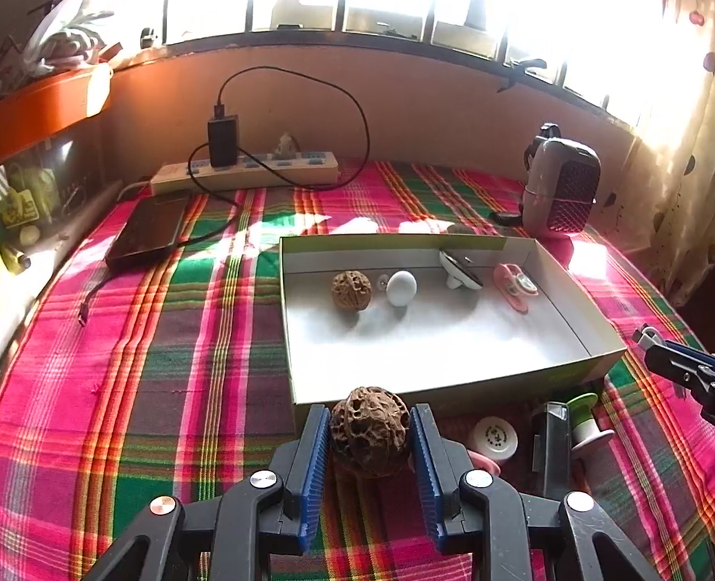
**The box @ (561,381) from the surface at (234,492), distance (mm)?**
208 mm.

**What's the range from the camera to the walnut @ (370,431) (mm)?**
101 mm.

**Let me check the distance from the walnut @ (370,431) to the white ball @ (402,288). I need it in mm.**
151 mm.

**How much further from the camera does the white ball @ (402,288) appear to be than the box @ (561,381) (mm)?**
51 mm.

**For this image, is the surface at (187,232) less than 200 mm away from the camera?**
No.

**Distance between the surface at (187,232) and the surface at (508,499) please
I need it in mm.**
353 mm.

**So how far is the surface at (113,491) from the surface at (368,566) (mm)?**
139 mm.

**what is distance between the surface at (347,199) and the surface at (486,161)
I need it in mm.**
333 mm.

